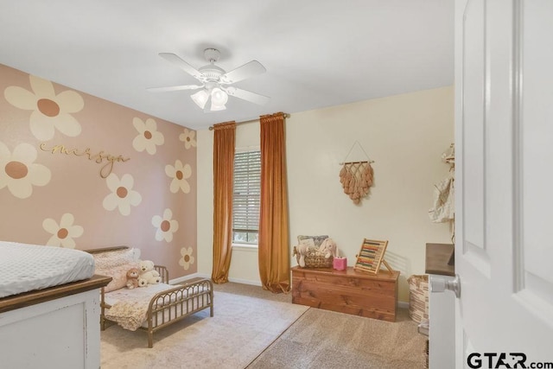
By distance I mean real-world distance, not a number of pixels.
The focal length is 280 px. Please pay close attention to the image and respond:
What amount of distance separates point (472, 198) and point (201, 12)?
1.95m

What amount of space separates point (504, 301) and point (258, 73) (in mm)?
1972

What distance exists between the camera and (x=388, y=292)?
9.44 ft

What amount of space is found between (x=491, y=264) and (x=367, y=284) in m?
2.67

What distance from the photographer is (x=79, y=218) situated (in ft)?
10.3

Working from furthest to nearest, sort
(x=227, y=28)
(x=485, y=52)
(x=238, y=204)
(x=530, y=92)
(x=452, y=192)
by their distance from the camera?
(x=238, y=204)
(x=452, y=192)
(x=227, y=28)
(x=485, y=52)
(x=530, y=92)

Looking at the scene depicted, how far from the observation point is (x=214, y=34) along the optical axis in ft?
6.93

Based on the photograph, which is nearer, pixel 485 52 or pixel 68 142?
pixel 485 52

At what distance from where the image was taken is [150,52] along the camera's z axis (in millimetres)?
2350

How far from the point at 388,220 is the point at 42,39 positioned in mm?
3694

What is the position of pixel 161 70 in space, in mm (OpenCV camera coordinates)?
(-1084, -1072, 2648)

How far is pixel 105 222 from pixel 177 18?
2.57 metres

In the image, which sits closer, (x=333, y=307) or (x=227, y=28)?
(x=227, y=28)

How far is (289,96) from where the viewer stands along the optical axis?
3350 millimetres

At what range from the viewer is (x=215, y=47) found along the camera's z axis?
229 cm

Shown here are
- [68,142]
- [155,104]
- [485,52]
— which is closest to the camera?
[485,52]

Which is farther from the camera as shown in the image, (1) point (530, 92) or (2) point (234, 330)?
(2) point (234, 330)

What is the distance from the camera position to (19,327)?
98 centimetres

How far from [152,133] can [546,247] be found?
14.1ft

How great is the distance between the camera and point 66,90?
3039 millimetres

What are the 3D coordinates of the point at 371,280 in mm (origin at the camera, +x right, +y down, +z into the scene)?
(992, 1005, 2953)

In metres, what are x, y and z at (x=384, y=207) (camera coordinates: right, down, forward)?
(1.30, 0.28, 3.40)

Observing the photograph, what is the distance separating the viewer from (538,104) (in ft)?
1.20
